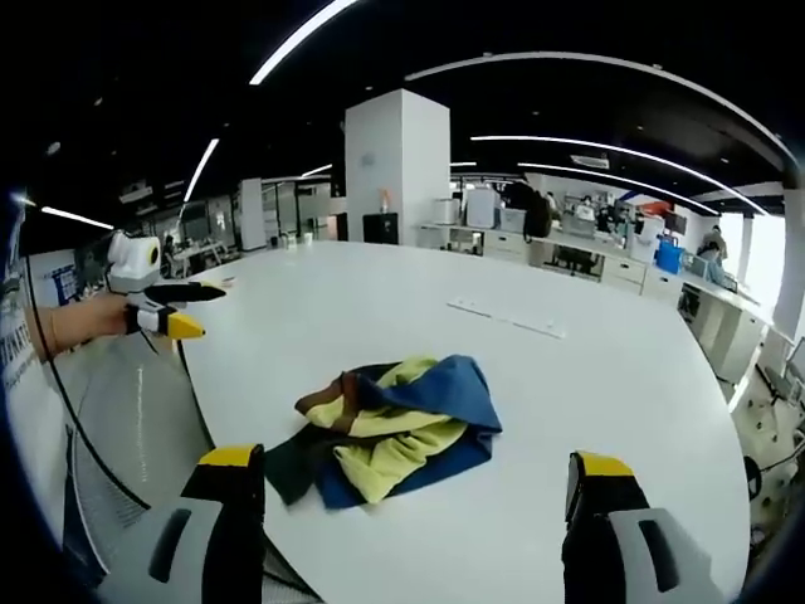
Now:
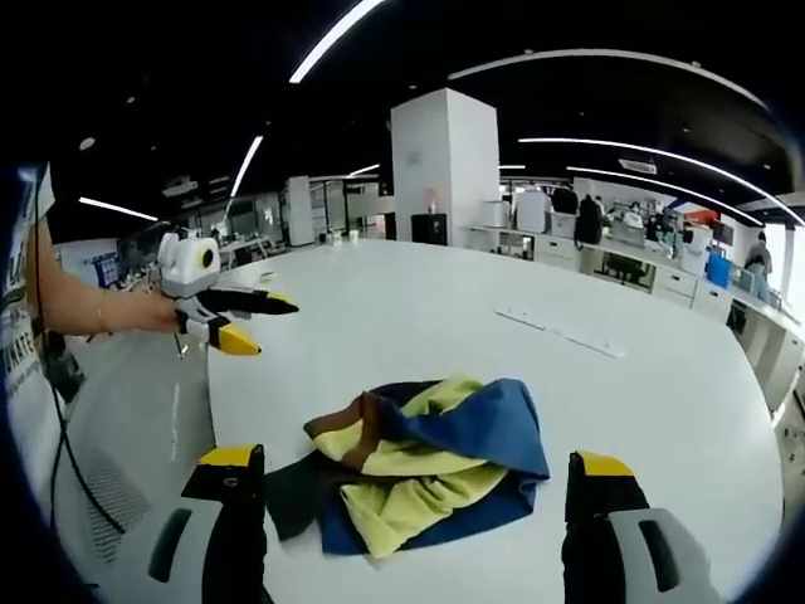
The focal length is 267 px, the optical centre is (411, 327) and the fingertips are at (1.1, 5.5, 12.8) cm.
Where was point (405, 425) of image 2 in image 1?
[380, 394]
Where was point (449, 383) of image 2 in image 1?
[411, 361]
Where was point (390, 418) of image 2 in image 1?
[366, 389]
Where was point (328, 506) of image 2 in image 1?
[324, 467]
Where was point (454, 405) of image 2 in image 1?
[417, 377]
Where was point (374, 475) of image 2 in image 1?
[359, 436]
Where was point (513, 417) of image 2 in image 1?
[466, 383]
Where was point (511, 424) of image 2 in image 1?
[465, 388]
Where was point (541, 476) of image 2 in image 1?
[495, 429]
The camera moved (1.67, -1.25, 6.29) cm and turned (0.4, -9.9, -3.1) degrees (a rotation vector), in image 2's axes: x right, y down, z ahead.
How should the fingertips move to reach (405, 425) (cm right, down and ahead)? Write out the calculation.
In image 1: (380, 394)
Lens distortion: too large to triangulate
Estimated depth ≈ 22.9 cm
Right of the camera ≈ -0.6 cm
Down from the camera ≈ 8.9 cm
From the fingertips = (right, down, depth) − fingertips = (-0.6, 8.9, 22.9) − (1.1, 5.5, 12.8) = (-1.7, 3.4, 10.1) cm
Is that point where the fingertips would close? no
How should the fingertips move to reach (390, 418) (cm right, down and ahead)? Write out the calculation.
In image 1: (366, 389)
Lens distortion: too large to triangulate
Estimated depth ≈ 24.0 cm
Right of the camera ≈ -2.0 cm
Down from the camera ≈ 8.6 cm
From the fingertips = (right, down, depth) − fingertips = (-2.0, 8.6, 24.0) − (1.1, 5.5, 12.8) = (-3.1, 3.1, 11.2) cm
Is that point where the fingertips would close? no
